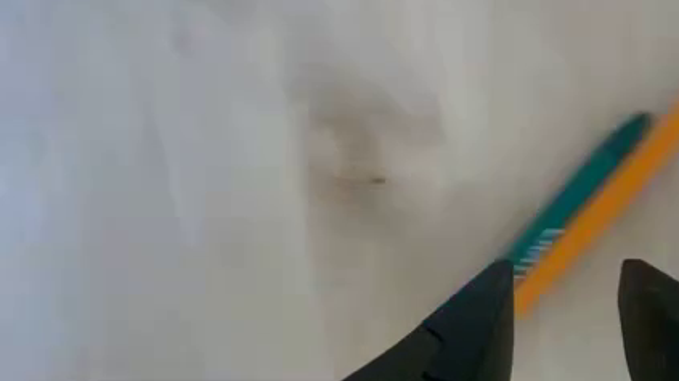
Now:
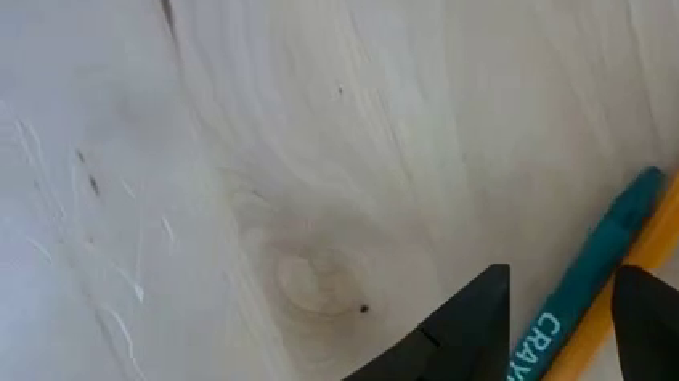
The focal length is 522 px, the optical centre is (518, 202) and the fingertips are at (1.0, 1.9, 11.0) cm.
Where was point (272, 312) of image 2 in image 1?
[302, 177]
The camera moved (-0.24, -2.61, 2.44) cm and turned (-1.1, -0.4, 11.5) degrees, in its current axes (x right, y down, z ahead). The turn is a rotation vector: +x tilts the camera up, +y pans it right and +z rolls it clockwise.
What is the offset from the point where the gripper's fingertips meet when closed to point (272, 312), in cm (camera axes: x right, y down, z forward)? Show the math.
Same point in image 1: (302, 177)
Lens distortion: small
With the camera's turn undone = (302, 177) rotated by (1.1, 0.4, -11.5) degrees = (305, 210)
Parallax in y = 210 - 312 = -102 px
Pixels from centre = 210 - 202 = 8 px
Depth = (focal length * move down - pixels from centre * move ahead) / parallax = (522 * (-2.61) - 8 * 2.44) / (-102) = (-1362.42 - 19.52) / (-102) = -1381.94 / (-102) = 13.5 cm
Right of the camera = (x - centre x) * depth / focal length = (272 - 518) * 13.5 / 522 = -6.4 cm
Down from the camera = (y - centre y) * depth / focal length = (312 - 202) * 13.5 / 522 = 2.8 cm
Offset = (right, down, depth) - fingertips = (-6.4, 2.8, 13.5) - (1.0, 1.9, 11.0) = (-7.4, 0.9, 2.5) cm
Between the fingers? no
